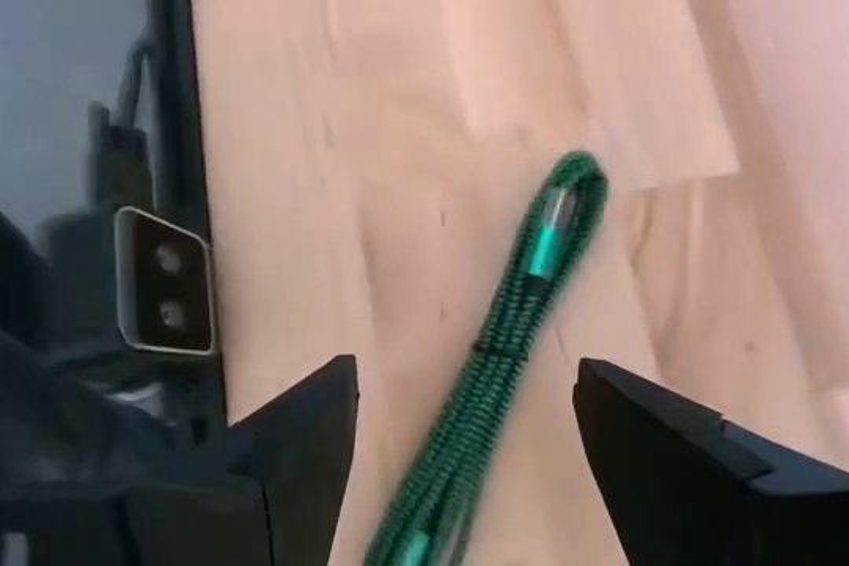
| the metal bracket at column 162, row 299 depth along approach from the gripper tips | 3.6cm. |
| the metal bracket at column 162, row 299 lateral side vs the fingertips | Left. |
